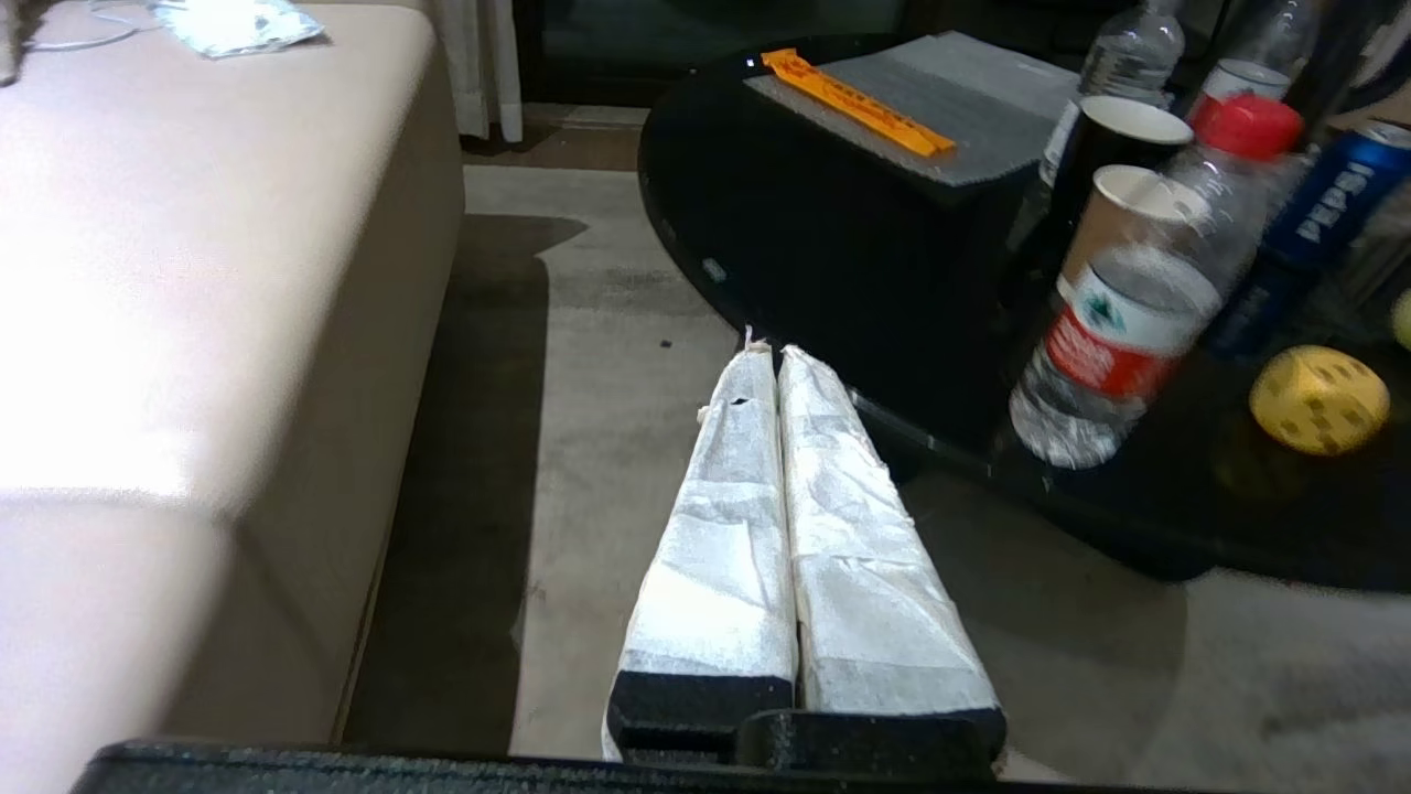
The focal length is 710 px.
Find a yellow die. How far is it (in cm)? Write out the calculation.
Location: (1320, 398)
Endpoints: (1297, 448), (1344, 354)
Apparent size = sqrt((1344 - 1297)^2 + (448 - 354)^2) = 105 px
Real size ≈ 6.7 cm
Depth = focal length * real size / apparent size = 710 * 6.7 / 105 = 45.3 cm
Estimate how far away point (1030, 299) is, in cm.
57.5
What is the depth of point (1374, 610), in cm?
91.0
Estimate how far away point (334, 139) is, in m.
0.64
